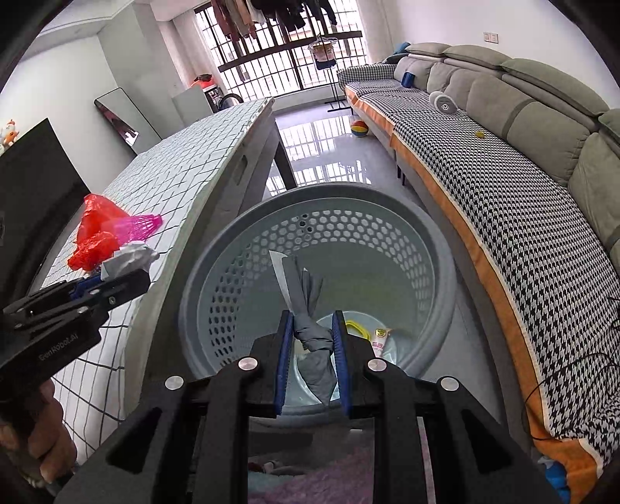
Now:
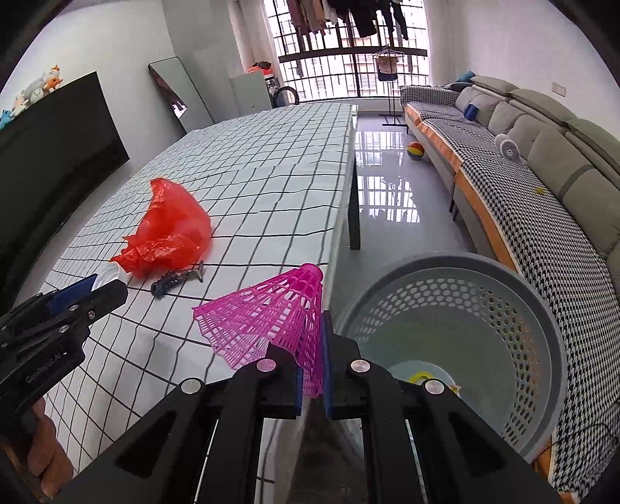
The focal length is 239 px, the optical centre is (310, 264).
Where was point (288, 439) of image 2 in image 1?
[136, 337]
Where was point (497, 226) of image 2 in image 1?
[432, 175]
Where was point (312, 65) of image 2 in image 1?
[252, 68]
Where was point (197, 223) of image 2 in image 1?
[118, 221]
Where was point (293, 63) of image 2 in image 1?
[234, 70]
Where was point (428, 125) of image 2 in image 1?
[363, 100]
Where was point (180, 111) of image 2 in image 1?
[133, 138]
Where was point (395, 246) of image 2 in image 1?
hidden
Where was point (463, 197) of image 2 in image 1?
[403, 159]
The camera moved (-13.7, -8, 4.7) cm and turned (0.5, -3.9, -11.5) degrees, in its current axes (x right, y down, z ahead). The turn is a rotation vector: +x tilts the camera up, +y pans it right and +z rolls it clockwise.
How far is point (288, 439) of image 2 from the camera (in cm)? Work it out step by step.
In image 1: (136, 337)
Lens distortion: too large to triangulate
Estimated depth ≈ 12.5 cm
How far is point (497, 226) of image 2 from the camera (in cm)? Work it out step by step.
In image 1: (432, 175)
Lens distortion: too large to triangulate
Estimated depth ≈ 67.1 cm
